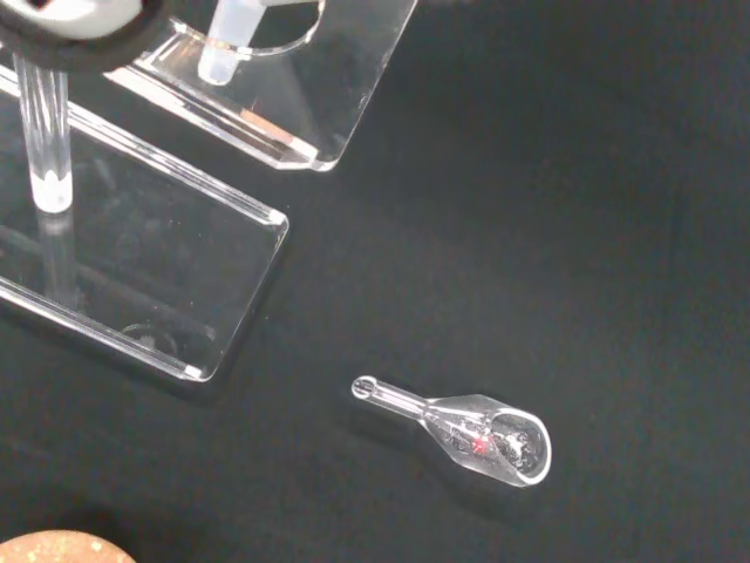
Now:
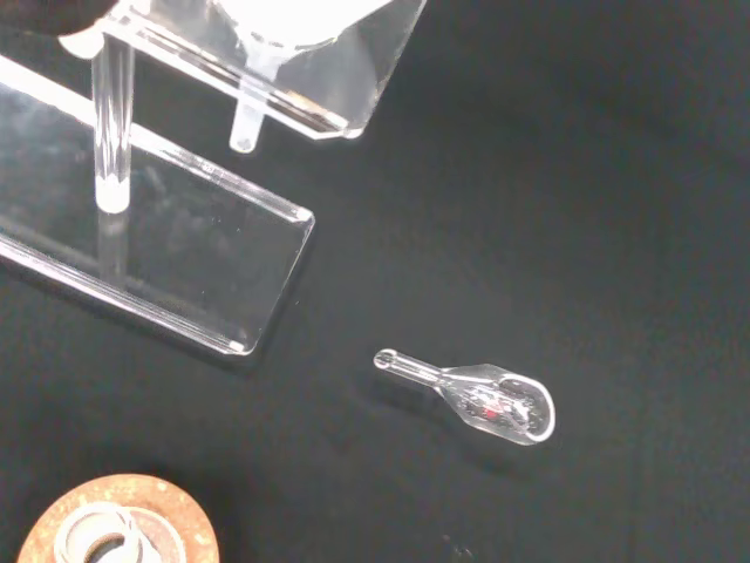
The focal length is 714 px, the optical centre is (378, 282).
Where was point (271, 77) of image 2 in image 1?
[219, 87]
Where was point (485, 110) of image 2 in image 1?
[486, 98]
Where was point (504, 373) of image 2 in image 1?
[498, 407]
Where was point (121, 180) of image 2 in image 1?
[61, 177]
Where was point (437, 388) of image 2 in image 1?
[422, 421]
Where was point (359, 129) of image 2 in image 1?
[333, 161]
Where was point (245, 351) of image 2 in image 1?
[203, 377]
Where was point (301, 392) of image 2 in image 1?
[267, 424]
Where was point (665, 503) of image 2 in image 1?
[665, 547]
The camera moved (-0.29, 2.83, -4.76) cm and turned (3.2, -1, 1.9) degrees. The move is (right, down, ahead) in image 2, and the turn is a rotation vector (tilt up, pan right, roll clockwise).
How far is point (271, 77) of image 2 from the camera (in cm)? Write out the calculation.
Same point in image 1: (219, 87)
Lens distortion: small
Without the rotation = (219, 87) rotated by (-3.2, 1, -1.9) degrees = (228, 135)
Parallax in y = 135 − 77 = 58 px
Pixels from centre = 135 − 282 = -147 px
Depth = (focal length × move down − pixels from centre × move ahead) / parallax = (714 × 2.83 − (-147) × (-4.76)) / 58 = (2020.62 − 699.72) / 58 = 1320.9 / 58 = 22.8 cm
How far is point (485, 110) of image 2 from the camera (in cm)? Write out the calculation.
Same point in image 1: (486, 98)
Lens distortion: small
Without the rotation = (486, 98) rotated by (-3.2, 1, -1.9) degrees = (492, 136)
Parallax in y = 136 − 110 = 26 px
Pixels from centre = 136 − 282 = -146 px
Depth = (focal length × move down − pixels from centre × move ahead) / parallax = (714 × 2.83 − (-146) × (-4.76)) / 26 = (2020.62 − 694.96) / 26 = 1325.66 / 26 = 51.0 cm
